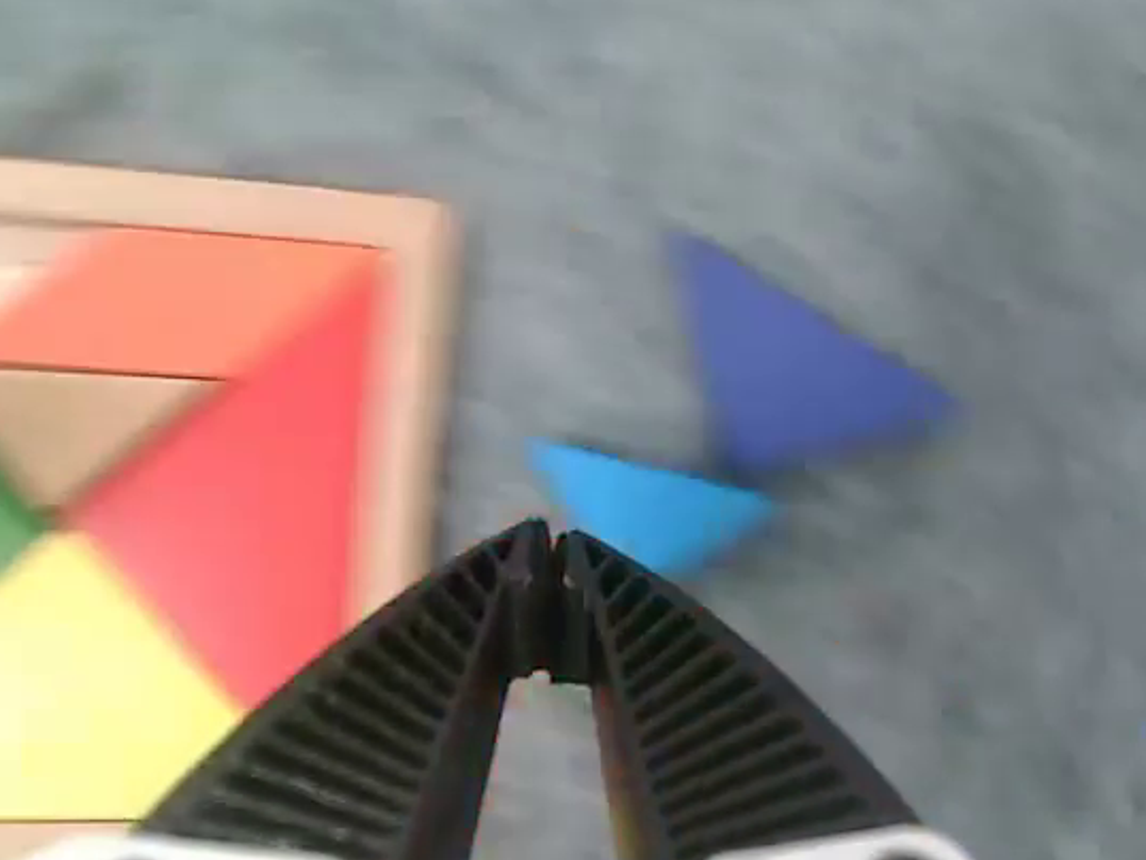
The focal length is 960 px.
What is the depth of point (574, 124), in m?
0.194
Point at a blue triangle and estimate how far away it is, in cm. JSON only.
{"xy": [797, 390], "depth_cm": 18.7}
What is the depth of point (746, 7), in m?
0.200
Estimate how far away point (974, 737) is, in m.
0.195
